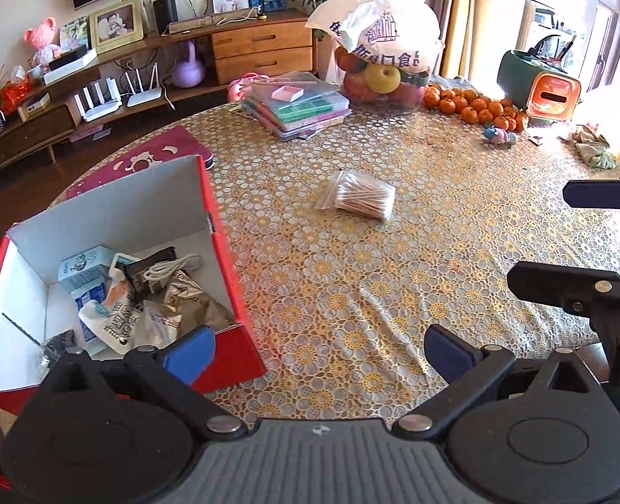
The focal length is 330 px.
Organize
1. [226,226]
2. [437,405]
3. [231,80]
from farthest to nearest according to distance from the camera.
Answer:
[231,80], [226,226], [437,405]

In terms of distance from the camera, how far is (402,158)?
492 millimetres

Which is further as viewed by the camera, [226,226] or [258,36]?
[258,36]

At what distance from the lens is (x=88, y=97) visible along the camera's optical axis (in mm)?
1374

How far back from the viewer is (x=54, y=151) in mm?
1508

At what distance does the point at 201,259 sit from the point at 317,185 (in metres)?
0.19

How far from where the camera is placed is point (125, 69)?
1.45m

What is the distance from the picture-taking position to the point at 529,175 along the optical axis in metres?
0.47

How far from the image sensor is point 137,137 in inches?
59.59

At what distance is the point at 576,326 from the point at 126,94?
2.09m

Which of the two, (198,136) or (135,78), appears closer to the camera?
(198,136)

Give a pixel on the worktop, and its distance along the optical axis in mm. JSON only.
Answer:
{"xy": [454, 230], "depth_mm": 392}

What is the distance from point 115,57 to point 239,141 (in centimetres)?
134.3

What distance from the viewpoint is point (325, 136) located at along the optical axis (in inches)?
21.06

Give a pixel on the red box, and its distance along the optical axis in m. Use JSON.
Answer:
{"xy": [232, 291], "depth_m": 0.218}

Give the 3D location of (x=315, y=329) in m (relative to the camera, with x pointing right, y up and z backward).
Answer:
(0.005, -0.076, -0.315)

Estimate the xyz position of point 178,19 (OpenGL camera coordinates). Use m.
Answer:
(-0.748, 1.294, -1.377)

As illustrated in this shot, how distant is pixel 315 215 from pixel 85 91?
70.25 inches

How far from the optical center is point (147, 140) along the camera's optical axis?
56.8 centimetres
